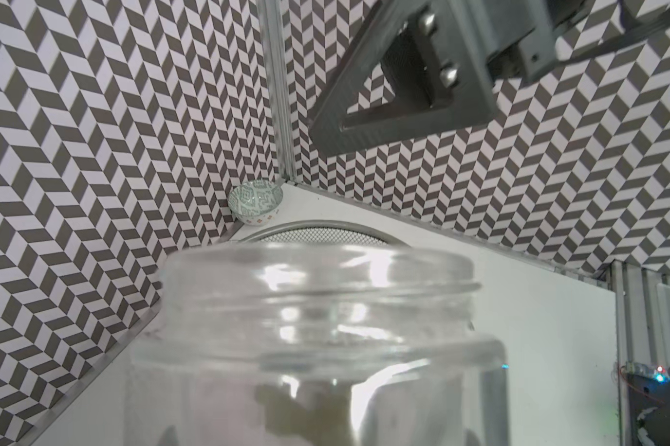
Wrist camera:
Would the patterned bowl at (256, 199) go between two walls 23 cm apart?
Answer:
yes
